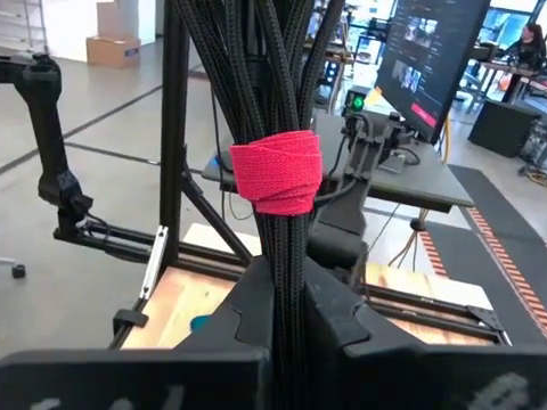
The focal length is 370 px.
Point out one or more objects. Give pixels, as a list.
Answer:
- bundled USB-C cable [277,171]

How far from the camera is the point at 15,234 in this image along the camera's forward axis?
6.638 ft

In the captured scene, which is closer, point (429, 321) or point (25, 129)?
point (429, 321)

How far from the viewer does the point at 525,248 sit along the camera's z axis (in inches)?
118.09

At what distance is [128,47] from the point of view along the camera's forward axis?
538.5 cm

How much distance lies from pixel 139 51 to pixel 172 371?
271.44 inches

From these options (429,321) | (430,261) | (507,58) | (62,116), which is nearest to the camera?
(429,321)

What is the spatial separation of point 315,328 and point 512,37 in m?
6.564

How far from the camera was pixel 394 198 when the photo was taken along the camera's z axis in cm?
107.8

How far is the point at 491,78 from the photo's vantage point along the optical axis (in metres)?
5.543

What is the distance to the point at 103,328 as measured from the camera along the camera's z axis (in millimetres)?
1605

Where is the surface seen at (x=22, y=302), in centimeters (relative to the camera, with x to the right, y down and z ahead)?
(-117.7, 45.7, 163.3)

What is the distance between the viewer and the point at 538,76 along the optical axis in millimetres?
4903

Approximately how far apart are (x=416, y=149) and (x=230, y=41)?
4.576 ft

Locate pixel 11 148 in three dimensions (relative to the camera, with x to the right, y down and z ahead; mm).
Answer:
(-2144, -462, 2864)

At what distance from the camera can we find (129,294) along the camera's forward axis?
5.938 ft

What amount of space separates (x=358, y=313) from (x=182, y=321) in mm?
693

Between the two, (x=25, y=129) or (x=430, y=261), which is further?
(x=25, y=129)
